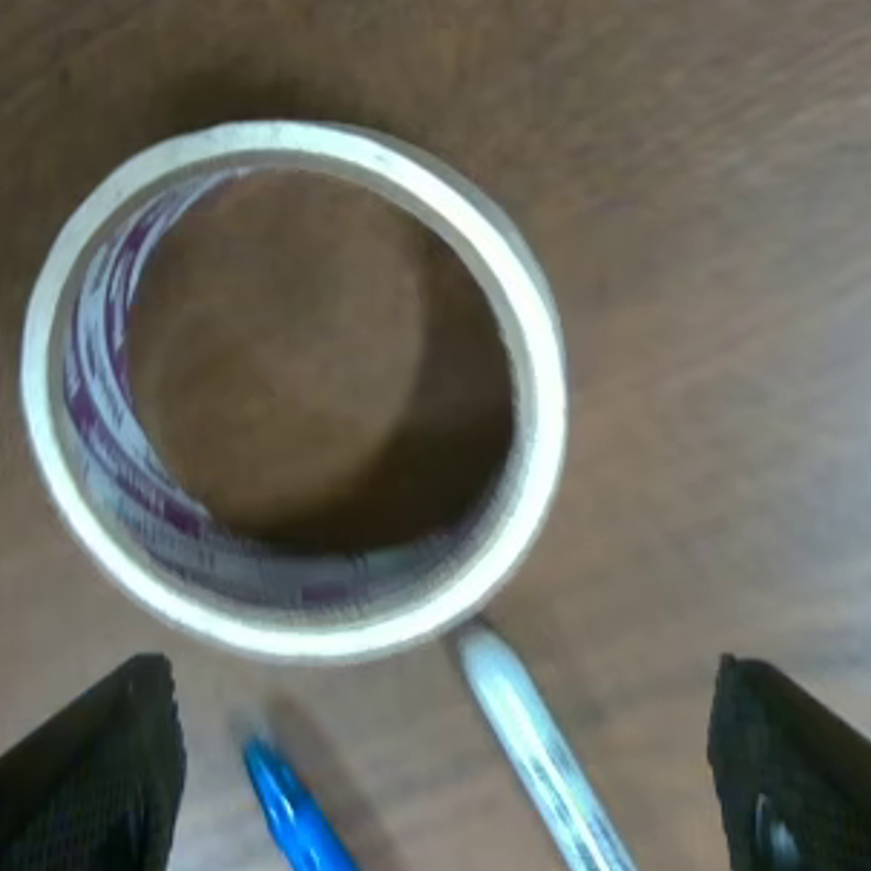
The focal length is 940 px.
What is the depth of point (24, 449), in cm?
18.7
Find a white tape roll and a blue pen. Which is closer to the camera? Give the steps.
White tape roll: pixel (291, 607), depth ≈ 16.9 cm
Blue pen: pixel (303, 835), depth ≈ 19.2 cm
Depths: 16.9 < 19.2
Answer: white tape roll
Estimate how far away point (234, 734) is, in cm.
19.8
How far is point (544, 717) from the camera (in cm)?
18.1
